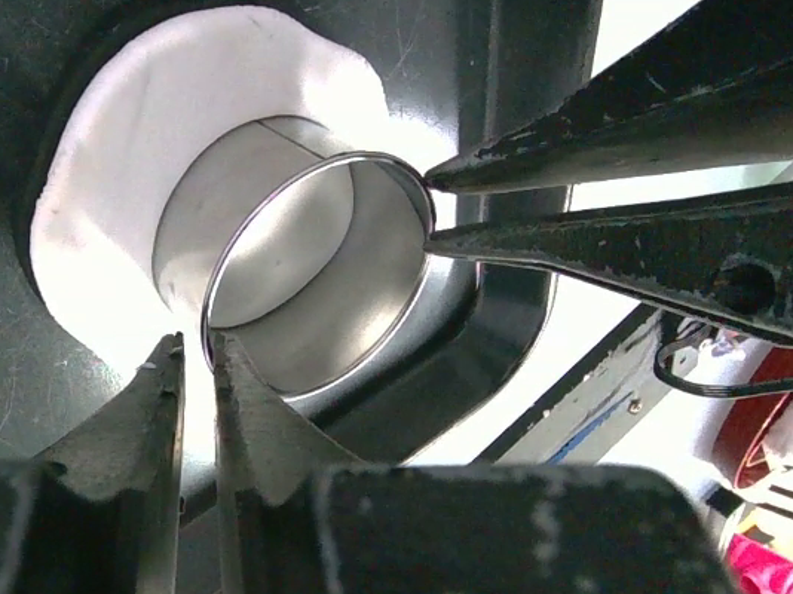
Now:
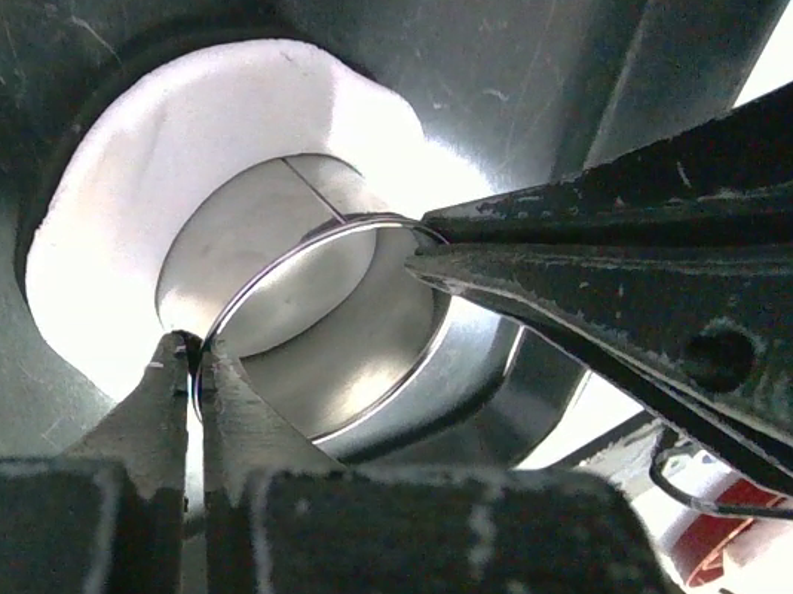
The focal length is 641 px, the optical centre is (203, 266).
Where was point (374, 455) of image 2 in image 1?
[364, 401]
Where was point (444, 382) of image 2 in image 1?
[416, 310]
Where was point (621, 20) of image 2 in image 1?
out of view
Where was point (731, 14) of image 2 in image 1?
out of view
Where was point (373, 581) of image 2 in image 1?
on the gripper
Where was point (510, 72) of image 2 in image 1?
out of view
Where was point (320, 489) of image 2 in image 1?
on the gripper
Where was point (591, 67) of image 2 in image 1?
out of view
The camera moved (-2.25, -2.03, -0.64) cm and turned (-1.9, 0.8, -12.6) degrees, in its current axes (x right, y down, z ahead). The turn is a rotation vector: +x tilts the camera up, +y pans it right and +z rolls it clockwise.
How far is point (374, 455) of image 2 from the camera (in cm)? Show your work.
Same point in image 1: (364, 401)
Lens distortion: small
With the camera's turn undone = (364, 401) rotated by (1.9, -0.8, 12.6) degrees = (323, 409)
Shift in x = 323 - 374 = -51 px
Pixels from centre = 323 - 203 = 120 px
Depth = (focal length × move right - pixels from centre × move ahead) / shift = (641 × (-2.25) - 120 × (-0.64)) / (-51) = (-1442.25 - (-76.8)) / (-51) = -1365.45 / (-51) = 26.8 cm
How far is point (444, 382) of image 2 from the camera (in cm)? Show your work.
Same point in image 1: (416, 310)
Lens distortion: small
With the camera's turn undone = (416, 310) rotated by (1.9, -0.8, 12.6) degrees = (393, 333)
Shift in x = 393 - 444 = -51 px
Pixels from centre = 393 - 203 = 190 px
Depth = (focal length × move right - pixels from centre × move ahead) / shift = (641 × (-2.25) - 190 × (-0.64)) / (-51) = (-1442.25 - (-121.6)) / (-51) = -1320.65 / (-51) = 25.9 cm
